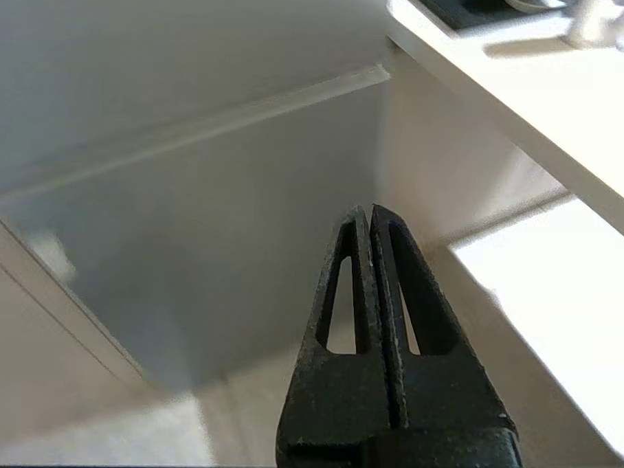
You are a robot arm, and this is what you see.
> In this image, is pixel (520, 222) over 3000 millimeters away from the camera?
no
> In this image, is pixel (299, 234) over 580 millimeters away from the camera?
yes
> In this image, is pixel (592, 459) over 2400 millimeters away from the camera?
no
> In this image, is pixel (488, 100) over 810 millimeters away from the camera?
no
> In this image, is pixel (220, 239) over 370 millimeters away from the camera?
yes
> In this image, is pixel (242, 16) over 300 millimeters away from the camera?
yes
